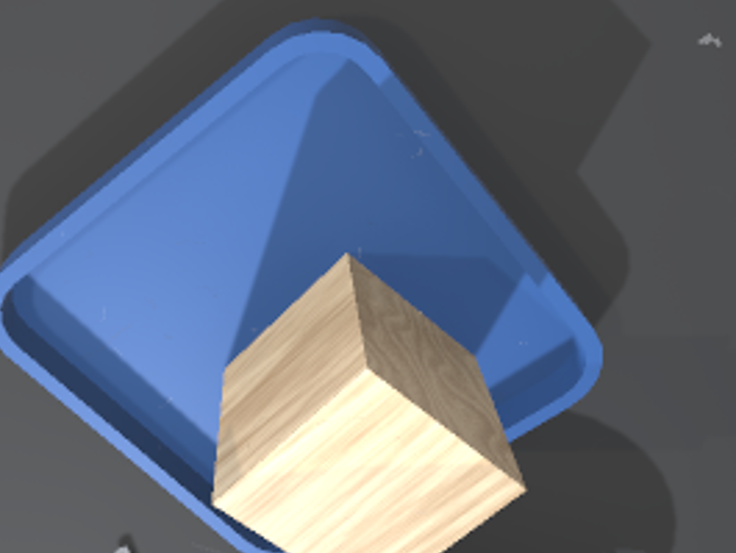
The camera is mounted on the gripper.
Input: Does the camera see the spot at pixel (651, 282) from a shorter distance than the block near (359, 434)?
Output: No.
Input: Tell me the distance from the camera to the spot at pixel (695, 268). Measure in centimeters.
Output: 17 centimetres.
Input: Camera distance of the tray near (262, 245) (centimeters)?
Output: 15 centimetres.
